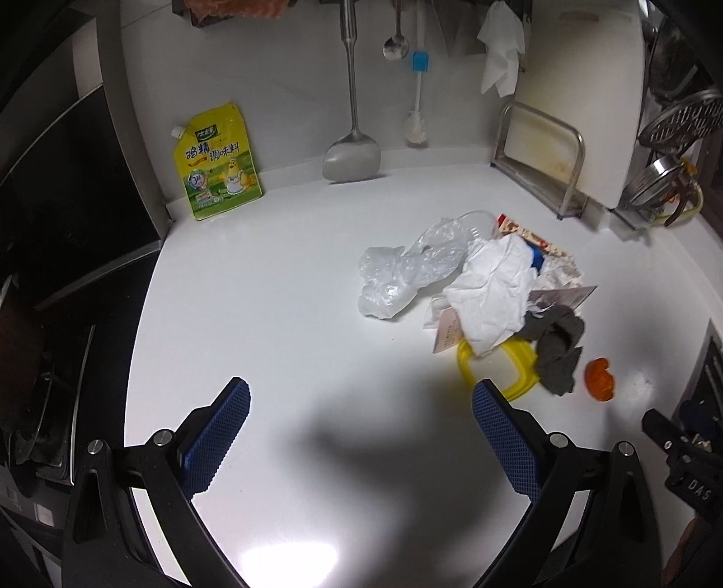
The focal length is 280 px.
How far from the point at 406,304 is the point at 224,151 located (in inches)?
14.72

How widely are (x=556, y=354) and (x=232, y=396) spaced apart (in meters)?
0.233

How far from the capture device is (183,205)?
39.7 centimetres

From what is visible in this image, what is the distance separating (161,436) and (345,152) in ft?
1.361

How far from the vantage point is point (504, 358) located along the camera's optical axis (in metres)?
0.229

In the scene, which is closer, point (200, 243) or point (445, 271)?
point (445, 271)

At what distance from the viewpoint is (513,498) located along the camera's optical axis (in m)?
0.149

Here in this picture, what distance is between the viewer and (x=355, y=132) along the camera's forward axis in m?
0.351

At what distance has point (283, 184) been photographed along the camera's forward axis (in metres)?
0.446

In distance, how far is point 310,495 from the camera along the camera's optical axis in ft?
0.534

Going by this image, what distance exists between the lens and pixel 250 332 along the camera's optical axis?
0.256m

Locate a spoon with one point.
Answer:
(396, 45)

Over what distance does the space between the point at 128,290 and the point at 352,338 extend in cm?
34.5

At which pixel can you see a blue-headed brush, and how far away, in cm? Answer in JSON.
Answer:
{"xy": [418, 99], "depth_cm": 38.5}

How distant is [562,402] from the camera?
19.5 centimetres

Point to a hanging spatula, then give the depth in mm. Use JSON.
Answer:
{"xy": [352, 154], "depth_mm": 378}

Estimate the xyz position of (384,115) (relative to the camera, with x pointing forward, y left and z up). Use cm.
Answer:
(40.4, -3.9, 32.7)

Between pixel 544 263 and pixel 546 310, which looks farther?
pixel 544 263

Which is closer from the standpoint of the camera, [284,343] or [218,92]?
[284,343]

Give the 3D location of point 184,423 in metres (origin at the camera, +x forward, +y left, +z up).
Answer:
(0.071, 0.058, -0.039)
